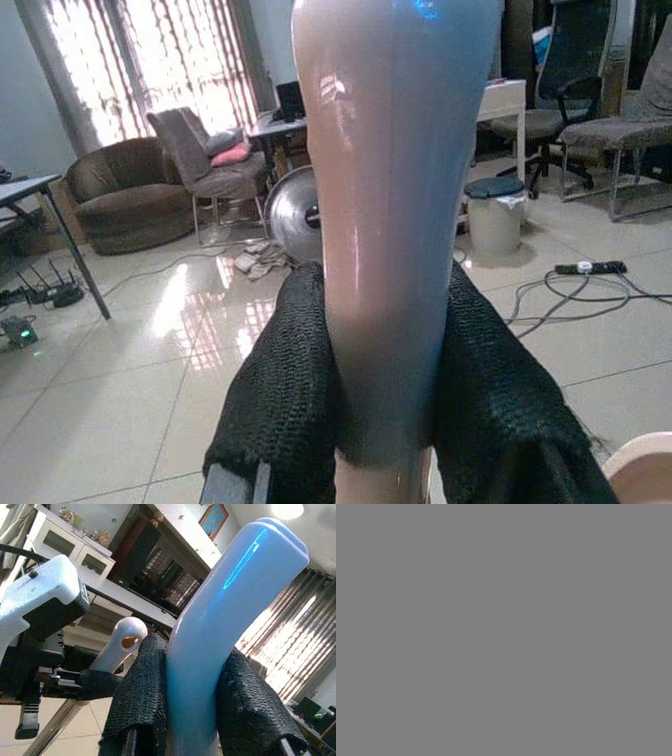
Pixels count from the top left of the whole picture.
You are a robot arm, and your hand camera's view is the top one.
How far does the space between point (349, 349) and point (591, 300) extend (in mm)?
1524

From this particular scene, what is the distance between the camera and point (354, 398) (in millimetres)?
69

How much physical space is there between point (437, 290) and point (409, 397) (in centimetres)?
1.9

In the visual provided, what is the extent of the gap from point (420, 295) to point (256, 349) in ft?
0.09

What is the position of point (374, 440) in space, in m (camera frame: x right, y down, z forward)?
(0.006, 0.032, 0.072)

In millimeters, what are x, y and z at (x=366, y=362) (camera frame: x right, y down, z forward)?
(4, 17, 65)

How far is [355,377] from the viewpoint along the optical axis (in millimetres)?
67

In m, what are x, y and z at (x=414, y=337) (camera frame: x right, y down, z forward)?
(0.011, 0.013, 0.064)

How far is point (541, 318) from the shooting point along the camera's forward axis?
1.32m

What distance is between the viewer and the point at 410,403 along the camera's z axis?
0.07 metres

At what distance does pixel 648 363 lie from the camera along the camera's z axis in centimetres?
107.6

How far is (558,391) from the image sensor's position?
0.220 feet

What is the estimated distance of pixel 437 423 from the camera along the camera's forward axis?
7.3 cm

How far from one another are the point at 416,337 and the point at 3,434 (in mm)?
1652

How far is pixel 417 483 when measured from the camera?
83mm

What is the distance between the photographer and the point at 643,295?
1338 mm
